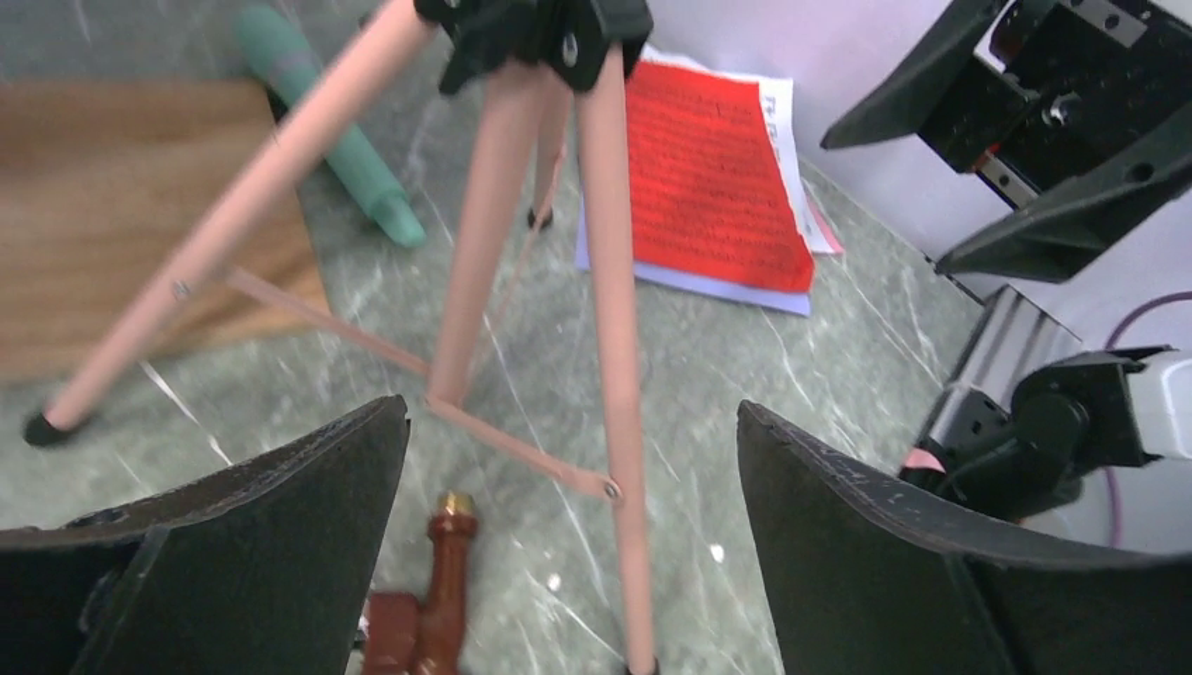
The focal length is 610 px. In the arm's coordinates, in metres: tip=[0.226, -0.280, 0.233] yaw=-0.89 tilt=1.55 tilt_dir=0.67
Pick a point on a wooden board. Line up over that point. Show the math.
Wooden board: pixel (125, 153)
Spot straight below the gripper: (463, 609)
Gap right in the image ≈ -0.253 m
Gap up in the image ≈ 0.250 m
Image right, in the arm's axes = (cos(yaw), sin(yaw)) = (cos(-0.89), sin(-0.89)) = (0.629, -0.777)
Image up, in the arm's axes = (-sin(yaw), cos(yaw)) = (0.777, 0.629)
Move = gap right × image right + gap up × image up = -0.253 × (0.629, -0.777) + 0.250 × (0.777, 0.629) = (0.035, 0.354) m
New position = tip + move = (0.226, -0.280) + (0.035, 0.354) = (0.261, 0.074) m
Distance to move = √(0.035² + 0.354²) = 0.356 m
Lined up before moving (within 0.02 m)? 0.356 ≥ 0.02, so no
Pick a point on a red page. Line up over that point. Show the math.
Red page: pixel (713, 217)
Spot straight below the gripper: (463, 609)
Gap right in the image ≈ 0.175 m
Gap up in the image ≈ 0.348 m
Image right, in the arm's axes = (cos(yaw), sin(yaw)) = (cos(-0.89), sin(-0.89)) = (0.629, -0.777)
Image up, in the arm's axes = (-sin(yaw), cos(yaw)) = (0.777, 0.629)
Move = gap right × image right + gap up × image up = 0.175 × (0.629, -0.777) + 0.348 × (0.777, 0.629) = (0.380, 0.083) m
New position = tip + move = (0.226, -0.280) + (0.380, 0.083) = (0.606, -0.197) m
Distance to move = √(0.380² + 0.083²) = 0.389 m
Lined up before moving (within 0.02 m)? 0.389 ≥ 0.02, so no
